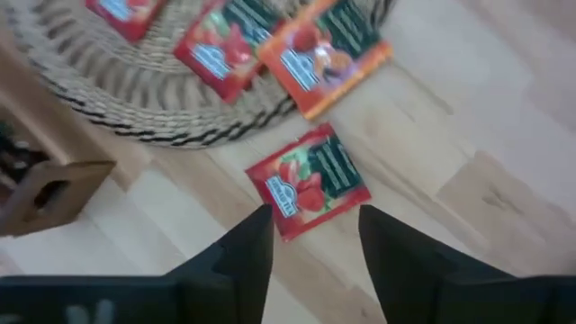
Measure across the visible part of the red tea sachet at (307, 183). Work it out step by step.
Real size ≈ 6.3 cm
Opposite edges: (287, 146), (327, 218)
Size in pixels = √((327 − 287)² + (218 − 146)²) = 82 px
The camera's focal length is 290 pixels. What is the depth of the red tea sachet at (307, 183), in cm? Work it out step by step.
Distance from the camera = focal length × real size ÷ size in pixels = 290 × 6.3 ÷ 82 = 22.3 cm
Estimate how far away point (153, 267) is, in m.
0.254
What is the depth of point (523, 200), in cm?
19.8
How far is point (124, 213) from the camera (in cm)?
25.9
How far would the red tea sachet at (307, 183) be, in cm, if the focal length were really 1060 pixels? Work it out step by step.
Distance from the camera = focal length × real size ÷ size in pixels = 1060 × 6.3 ÷ 82 = 81.4 cm
